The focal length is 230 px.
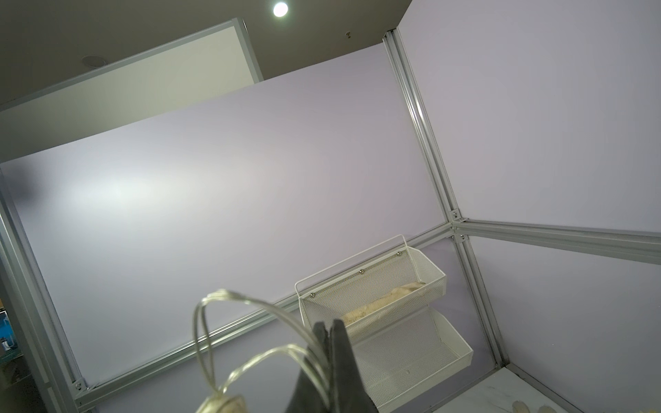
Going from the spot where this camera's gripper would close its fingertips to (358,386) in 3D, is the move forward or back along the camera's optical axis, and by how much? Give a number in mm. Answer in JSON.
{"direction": "back", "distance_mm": 32}

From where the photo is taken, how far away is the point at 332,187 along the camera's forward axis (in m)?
0.637

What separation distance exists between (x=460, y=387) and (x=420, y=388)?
0.253 m

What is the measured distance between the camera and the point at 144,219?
0.568 metres

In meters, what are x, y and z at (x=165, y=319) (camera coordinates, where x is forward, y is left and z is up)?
(0.568, 0.395, -0.271)

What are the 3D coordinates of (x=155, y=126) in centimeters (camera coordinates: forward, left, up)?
(57.9, 42.9, 17.6)

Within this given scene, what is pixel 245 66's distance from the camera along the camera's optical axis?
75.2cm

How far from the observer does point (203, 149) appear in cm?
59.3

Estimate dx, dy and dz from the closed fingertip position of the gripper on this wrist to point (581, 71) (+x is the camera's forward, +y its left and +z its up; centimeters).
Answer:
(22.9, -35.8, 22.0)

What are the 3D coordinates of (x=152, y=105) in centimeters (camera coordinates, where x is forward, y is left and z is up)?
(71.9, 54.1, 27.9)

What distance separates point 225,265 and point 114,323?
0.914 feet

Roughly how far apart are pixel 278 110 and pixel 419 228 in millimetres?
498

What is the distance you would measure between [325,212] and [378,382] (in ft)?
1.376

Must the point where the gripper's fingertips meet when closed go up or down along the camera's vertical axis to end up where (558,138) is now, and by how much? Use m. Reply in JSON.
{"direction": "up", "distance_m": 0.146}

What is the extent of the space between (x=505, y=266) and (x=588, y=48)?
0.437 m

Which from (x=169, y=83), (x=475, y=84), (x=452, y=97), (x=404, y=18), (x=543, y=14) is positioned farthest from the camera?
(x=169, y=83)

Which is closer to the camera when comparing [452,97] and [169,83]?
[452,97]

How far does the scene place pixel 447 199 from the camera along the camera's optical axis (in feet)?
2.187

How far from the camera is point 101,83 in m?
0.703

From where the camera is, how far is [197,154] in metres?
0.590

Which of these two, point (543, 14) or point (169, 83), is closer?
point (543, 14)

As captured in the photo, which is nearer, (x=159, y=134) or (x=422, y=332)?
(x=159, y=134)

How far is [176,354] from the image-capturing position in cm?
55.0

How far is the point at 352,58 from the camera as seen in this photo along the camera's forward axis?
0.649 m

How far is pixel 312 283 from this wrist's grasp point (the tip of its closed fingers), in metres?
0.544

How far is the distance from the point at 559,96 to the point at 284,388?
31.24 inches

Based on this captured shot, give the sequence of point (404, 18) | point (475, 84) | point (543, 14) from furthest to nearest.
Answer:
point (404, 18) > point (475, 84) > point (543, 14)
